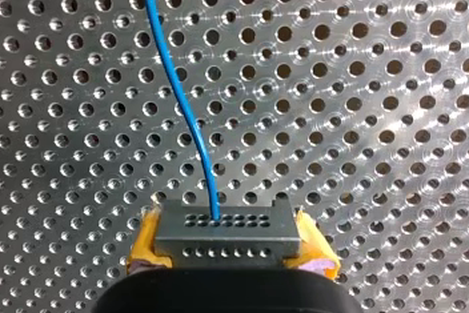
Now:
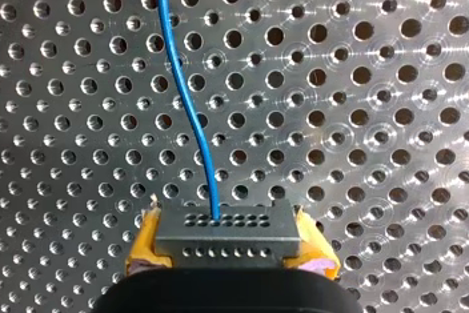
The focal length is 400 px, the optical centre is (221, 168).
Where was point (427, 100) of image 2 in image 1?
[300, 56]
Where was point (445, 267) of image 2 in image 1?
[323, 198]
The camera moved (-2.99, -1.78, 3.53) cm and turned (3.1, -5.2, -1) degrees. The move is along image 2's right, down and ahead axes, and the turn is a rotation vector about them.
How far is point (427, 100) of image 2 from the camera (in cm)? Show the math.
In image 1: (300, 56)
Lens distortion: small
Without the rotation = (300, 56) rotated by (-3.1, 5.2, 1) degrees = (339, 79)
Parallax in x = 339 - 427 = -88 px
Pixels from centre = 339 - 221 = 118 px
Depth = (focal length * move right - pixels from centre * move ahead) / parallax = (400 * (-2.99) - 118 * 3.53) / (-88) = (-1196 - 416.54) / (-88) = -1612.54 / (-88) = 18.3 cm
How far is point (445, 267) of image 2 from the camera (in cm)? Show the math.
In image 1: (323, 198)
Lens distortion: small
Without the rotation = (323, 198) rotated by (-3.1, 5.2, 1) degrees = (363, 223)
Parallax in x = 363 - 445 = -82 px
Pixels from centre = 363 - 221 = 142 px
Depth = (focal length * move right - pixels from centre * move ahead) / parallax = (400 * (-2.99) - 142 * 3.53) / (-82) = (-1196 - 501.26) / (-82) = -1697.26 / (-82) = 20.7 cm
